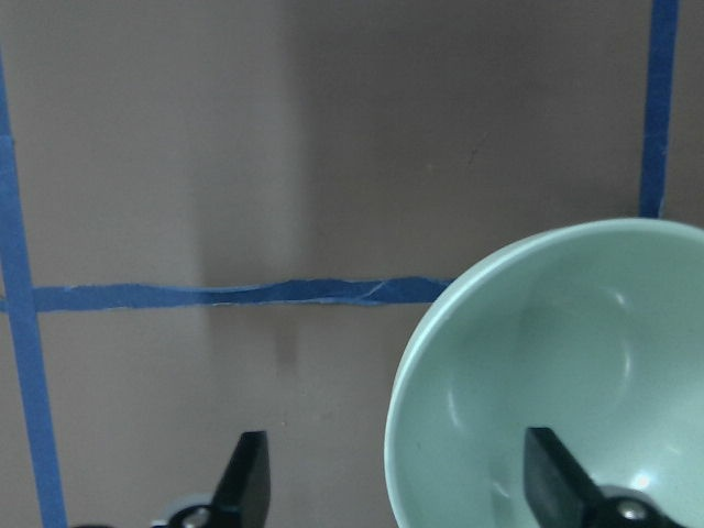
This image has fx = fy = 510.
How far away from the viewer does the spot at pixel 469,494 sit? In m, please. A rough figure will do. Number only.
0.19
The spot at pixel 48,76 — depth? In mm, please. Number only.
175
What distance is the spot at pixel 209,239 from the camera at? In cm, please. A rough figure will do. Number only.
19
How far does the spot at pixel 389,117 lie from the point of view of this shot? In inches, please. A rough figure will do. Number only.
7
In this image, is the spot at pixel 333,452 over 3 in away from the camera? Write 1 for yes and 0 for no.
1
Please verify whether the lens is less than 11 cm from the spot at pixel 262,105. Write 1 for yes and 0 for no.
0
